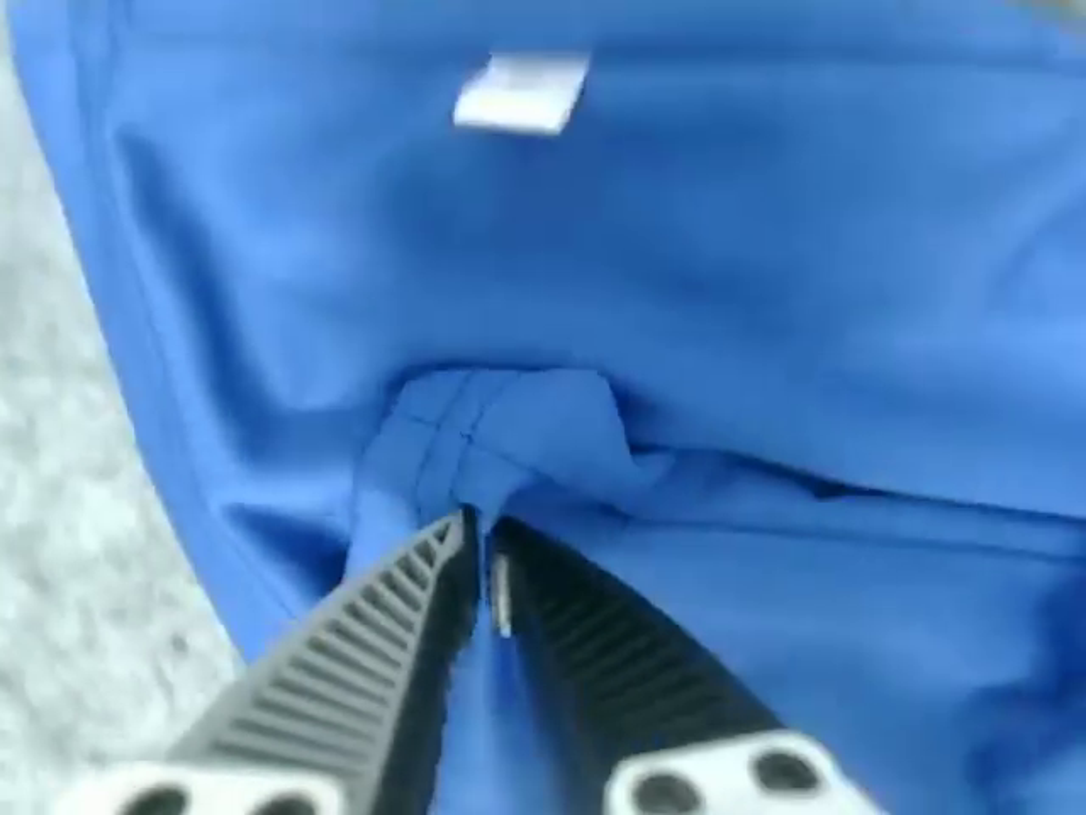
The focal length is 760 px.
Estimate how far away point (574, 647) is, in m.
0.10
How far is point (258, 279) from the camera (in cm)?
11.9
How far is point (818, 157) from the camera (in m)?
0.11
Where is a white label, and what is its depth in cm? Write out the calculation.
Pixel: (523, 89)
Endpoints: (459, 94), (581, 94)
Span in the image = 581 - 459 = 122 px
True span ≈ 1.7 cm
Distance = focal length · true span / span in the image = 760 · 1.7 / 122 = 10.6 cm
